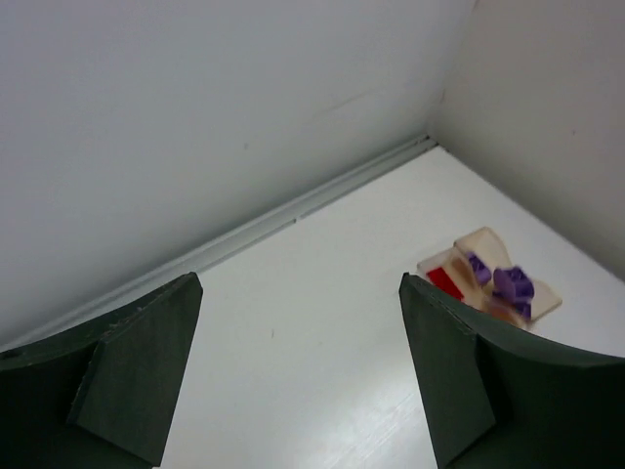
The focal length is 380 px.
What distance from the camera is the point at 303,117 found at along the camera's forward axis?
0.629 m

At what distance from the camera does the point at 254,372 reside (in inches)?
20.55

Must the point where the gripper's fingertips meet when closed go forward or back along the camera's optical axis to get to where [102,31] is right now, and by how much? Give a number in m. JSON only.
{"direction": "forward", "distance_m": 0.215}

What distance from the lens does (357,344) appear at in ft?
1.836

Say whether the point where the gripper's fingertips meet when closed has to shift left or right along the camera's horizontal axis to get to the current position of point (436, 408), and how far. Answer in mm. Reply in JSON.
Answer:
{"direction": "right", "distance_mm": 41}

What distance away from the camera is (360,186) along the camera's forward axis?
0.775 meters

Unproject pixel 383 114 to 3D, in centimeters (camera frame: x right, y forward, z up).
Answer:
(13.5, 76.7, 24.1)

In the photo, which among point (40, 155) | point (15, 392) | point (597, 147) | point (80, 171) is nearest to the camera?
point (15, 392)

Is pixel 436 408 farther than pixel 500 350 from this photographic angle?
Yes

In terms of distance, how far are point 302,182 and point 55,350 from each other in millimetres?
678

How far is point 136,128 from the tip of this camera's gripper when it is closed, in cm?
39.6

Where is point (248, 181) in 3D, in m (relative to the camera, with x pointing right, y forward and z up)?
(-0.114, 0.644, 0.090)

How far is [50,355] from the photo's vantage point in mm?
73

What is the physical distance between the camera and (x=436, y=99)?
33.68 inches

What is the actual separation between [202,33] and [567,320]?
0.675 metres

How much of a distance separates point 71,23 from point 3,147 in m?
0.140

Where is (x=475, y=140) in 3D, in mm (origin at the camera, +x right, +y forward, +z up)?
(352, 844, 210)

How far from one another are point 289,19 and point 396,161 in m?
0.423

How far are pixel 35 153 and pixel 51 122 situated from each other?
0.040 metres

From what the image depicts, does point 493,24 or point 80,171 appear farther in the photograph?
point 493,24

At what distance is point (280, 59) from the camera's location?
52.1 cm

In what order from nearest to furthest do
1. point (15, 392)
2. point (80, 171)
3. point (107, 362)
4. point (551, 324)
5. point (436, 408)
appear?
point (15, 392) < point (107, 362) < point (436, 408) < point (80, 171) < point (551, 324)

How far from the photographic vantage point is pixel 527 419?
6.2cm

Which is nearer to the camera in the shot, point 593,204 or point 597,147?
point 597,147

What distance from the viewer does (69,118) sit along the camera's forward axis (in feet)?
1.304

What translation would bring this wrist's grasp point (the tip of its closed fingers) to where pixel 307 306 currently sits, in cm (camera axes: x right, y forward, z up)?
(-0.7, 44.1, -9.1)

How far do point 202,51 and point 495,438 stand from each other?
0.477m
